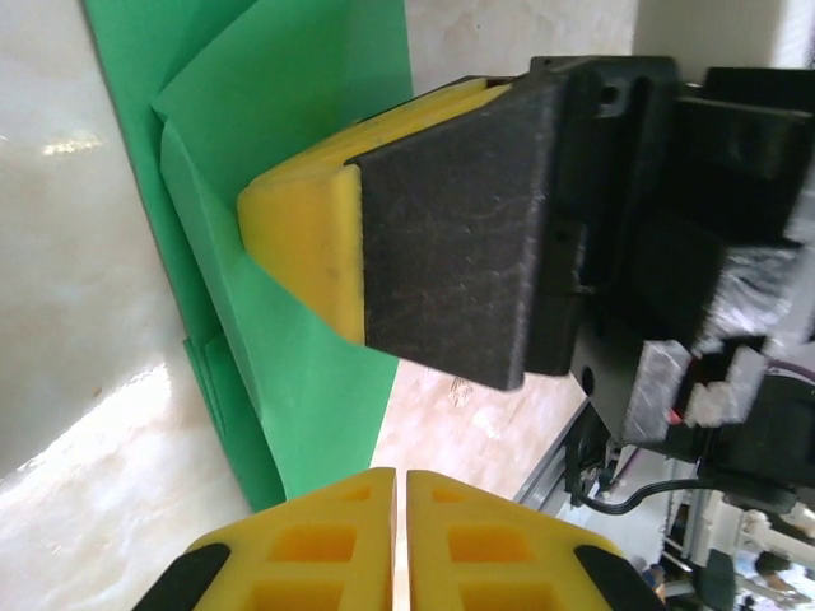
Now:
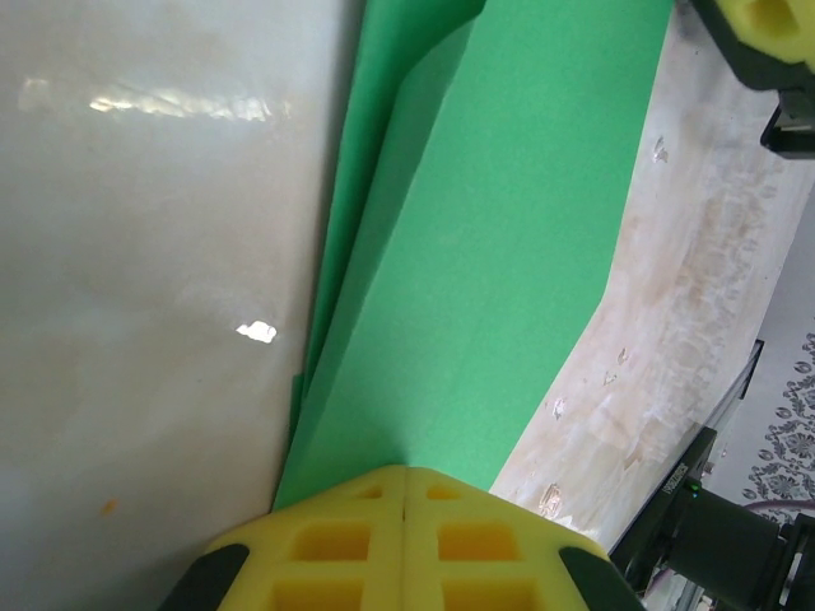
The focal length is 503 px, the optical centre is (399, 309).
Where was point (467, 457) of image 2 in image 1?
[353, 355]
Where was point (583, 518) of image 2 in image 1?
[510, 405]
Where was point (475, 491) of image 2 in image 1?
on the gripper
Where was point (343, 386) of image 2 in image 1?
[226, 311]
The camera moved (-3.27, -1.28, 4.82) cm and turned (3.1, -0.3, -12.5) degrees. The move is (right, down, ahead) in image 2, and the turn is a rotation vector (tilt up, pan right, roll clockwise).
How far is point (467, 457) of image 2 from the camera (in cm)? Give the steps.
In image 1: (353, 355)
Lens distortion: small
Without the rotation = (353, 355) rotated by (-3.1, 0.3, 12.5) degrees = (343, 372)
Disparity in x = 343 - 467 = -124 px
Pixels from centre = 343 - 399 = -56 px
Depth = (focal length × move right - pixels from centre × move ahead) / disparity = (503 × (-3.27) - (-56) × 4.82) / (-124) = (-1644.81 - (-269.92)) / (-124) = -1374.89 / (-124) = 11.1 cm
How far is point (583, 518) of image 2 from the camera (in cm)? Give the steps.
In image 1: (510, 405)
Lens distortion: small
Without the rotation = (510, 405) rotated by (-3.1, 0.3, 12.5) degrees = (487, 456)
Disparity in x = 487 - 583 = -96 px
Pixels from centre = 487 - 399 = 88 px
Depth = (focal length × move right - pixels from centre × move ahead) / disparity = (503 × (-3.27) - 88 × 4.82) / (-96) = (-1644.81 - 424.16) / (-96) = -2068.97 / (-96) = 21.6 cm
